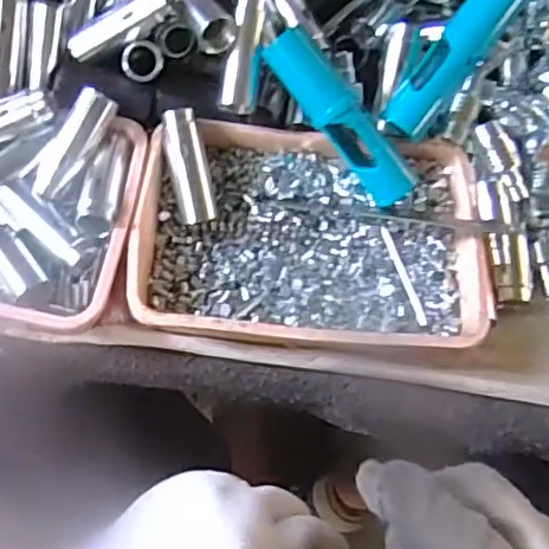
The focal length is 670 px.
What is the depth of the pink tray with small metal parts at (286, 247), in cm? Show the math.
Edge pixels: (129, 233), (488, 266)
True size ≈ 21.7 cm
Size in the image = sqrt((488 - 129)^2 + (266 - 233)^2) = 361 px
Distance = focal length * true size / size in the image = 670 * 21.7 / 361 = 40.3 cm
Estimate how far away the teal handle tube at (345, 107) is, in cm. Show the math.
Edge pixels: (277, 36), (402, 199)
True size ≈ 12.4 cm
Size in the image = sqrt((402 - 277)^2 + (199 - 36)^2) = 205 px
Distance = focal length * true size / size in the image = 670 * 12.4 / 205 = 40.5 cm
